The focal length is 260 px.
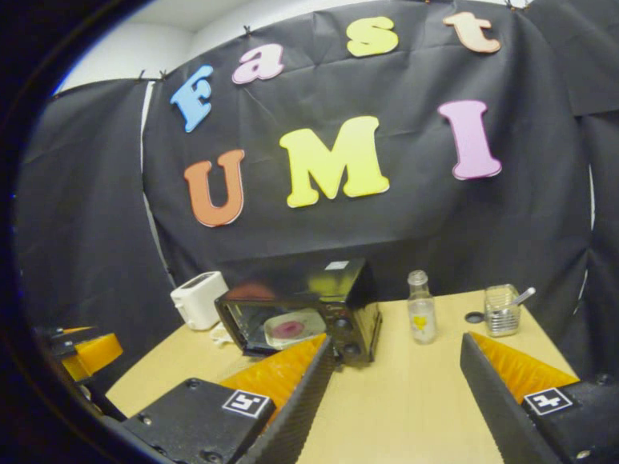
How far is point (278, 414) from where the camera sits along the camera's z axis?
0.233 feet

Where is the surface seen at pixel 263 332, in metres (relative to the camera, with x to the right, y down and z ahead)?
(-0.135, 0.283, 0.606)

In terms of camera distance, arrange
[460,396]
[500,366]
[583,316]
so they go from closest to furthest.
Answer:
[500,366] → [460,396] → [583,316]

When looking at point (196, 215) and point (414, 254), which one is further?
point (196, 215)

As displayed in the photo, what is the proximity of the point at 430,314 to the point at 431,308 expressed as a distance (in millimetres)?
15

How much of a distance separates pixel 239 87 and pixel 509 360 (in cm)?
113.1

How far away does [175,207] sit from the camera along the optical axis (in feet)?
3.35

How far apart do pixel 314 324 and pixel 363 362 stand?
0.560ft

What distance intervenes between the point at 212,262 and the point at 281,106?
72.6cm

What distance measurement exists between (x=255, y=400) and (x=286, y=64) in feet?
3.63

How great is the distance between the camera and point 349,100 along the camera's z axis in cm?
76.4

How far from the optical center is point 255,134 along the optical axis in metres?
0.87

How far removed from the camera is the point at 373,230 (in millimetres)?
799

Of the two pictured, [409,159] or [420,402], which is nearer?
[420,402]

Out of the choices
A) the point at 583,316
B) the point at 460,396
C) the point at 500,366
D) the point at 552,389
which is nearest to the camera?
the point at 552,389

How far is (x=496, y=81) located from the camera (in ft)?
1.77

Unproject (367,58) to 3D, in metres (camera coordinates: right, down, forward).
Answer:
(0.144, -0.717, 0.712)

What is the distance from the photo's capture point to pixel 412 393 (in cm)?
35.1

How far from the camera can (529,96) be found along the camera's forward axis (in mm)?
507

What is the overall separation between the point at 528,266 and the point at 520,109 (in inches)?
25.14

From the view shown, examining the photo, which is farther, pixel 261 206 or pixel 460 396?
pixel 261 206

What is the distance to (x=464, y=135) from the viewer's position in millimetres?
632

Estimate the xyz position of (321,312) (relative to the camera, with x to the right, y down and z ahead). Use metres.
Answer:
(0.017, 0.175, 0.474)
